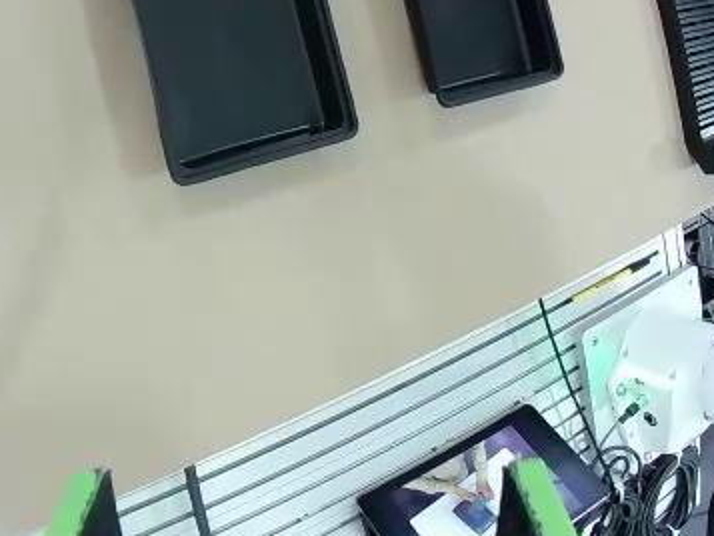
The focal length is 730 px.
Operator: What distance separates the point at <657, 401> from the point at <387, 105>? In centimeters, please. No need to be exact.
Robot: About 56 centimetres, straight-line.
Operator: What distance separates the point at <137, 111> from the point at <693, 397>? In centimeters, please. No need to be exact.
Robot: About 72 centimetres, straight-line.
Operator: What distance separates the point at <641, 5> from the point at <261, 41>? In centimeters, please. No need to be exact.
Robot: About 43 centimetres, straight-line.
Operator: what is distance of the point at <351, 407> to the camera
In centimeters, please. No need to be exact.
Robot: About 72 centimetres from the camera.
